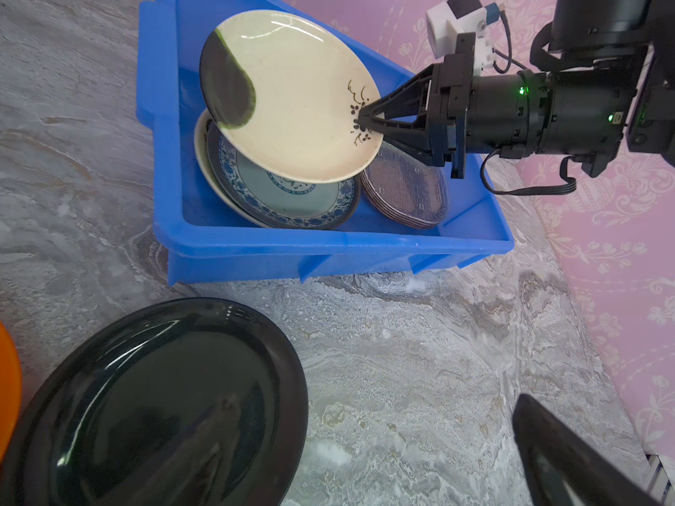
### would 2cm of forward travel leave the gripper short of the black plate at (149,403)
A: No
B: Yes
B

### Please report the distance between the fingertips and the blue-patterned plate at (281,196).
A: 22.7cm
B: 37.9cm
A

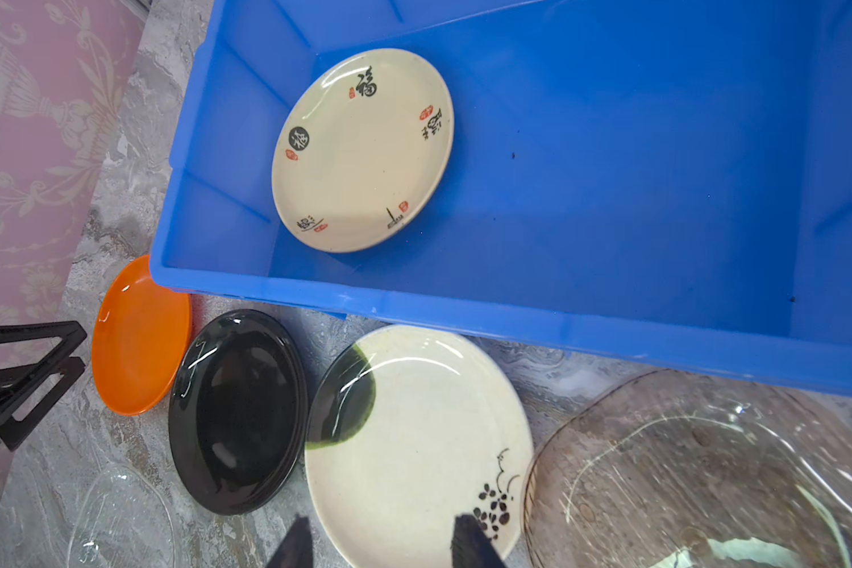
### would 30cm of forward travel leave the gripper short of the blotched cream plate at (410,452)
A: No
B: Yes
A

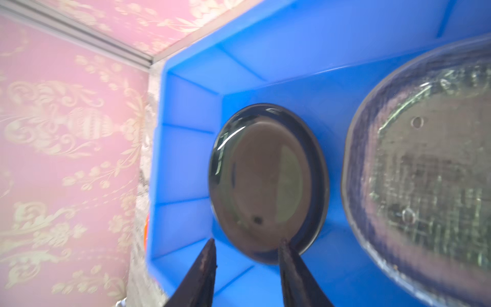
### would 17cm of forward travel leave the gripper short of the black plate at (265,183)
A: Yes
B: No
B

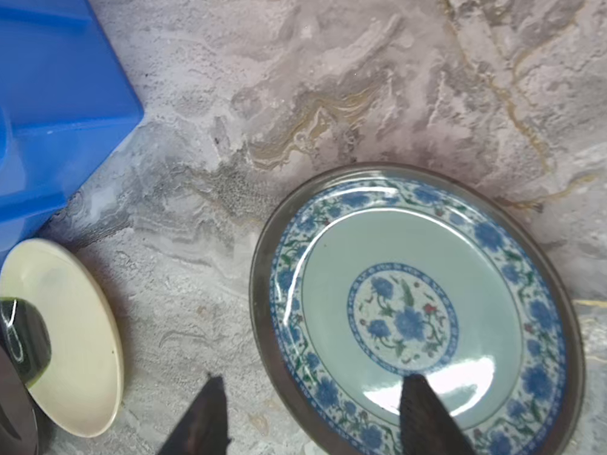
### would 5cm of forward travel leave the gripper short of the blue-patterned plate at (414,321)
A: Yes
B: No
A

